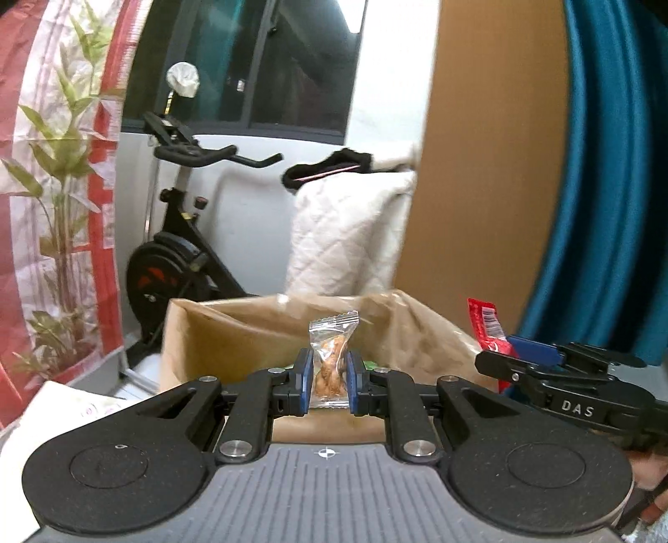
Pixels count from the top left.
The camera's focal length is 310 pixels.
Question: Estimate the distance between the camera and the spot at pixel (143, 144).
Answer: The photo places the spot at pixel (143, 144) at a depth of 1197 millimeters.

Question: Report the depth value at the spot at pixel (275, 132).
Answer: The camera sees the spot at pixel (275, 132) at a depth of 1273 millimeters.

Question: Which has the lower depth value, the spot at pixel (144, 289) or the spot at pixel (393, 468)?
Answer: Between the spot at pixel (393, 468) and the spot at pixel (144, 289), the nearer to the camera turns out to be the spot at pixel (393, 468).

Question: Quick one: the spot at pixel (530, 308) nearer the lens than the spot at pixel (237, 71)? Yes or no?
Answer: yes

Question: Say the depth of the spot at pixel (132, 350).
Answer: The spot at pixel (132, 350) has a depth from the camera of 1199 millimeters.

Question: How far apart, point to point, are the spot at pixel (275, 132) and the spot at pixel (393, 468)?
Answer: The straight-line distance between the spot at pixel (275, 132) and the spot at pixel (393, 468) is 1429 millimeters.

